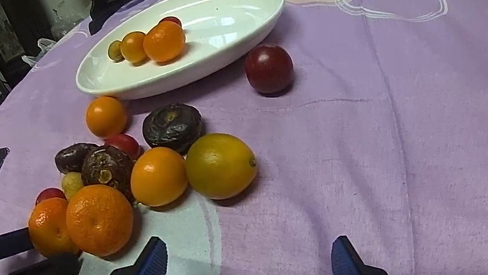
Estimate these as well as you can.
Question: I'm wondering whether the dark red fruit located at [270, 71] is less wide than 80mm. Answer yes or no.
Answer: Yes.

Question: Please report the distance between the lens and the dark brown fruit located at [174, 125].
Answer: Approx. 194mm.

Question: How far off is the white oval plate from whoever took this picture?
Answer: Approx. 325mm.

Question: From the camera's point of view, is the dark red fruit located at [270, 71] or the orange located at [99, 214] farther away?
Answer: The dark red fruit.

Question: What distance separates the dark red fruit located at [270, 71] from the white oval plate located at [229, 18]?
Answer: Approx. 172mm.

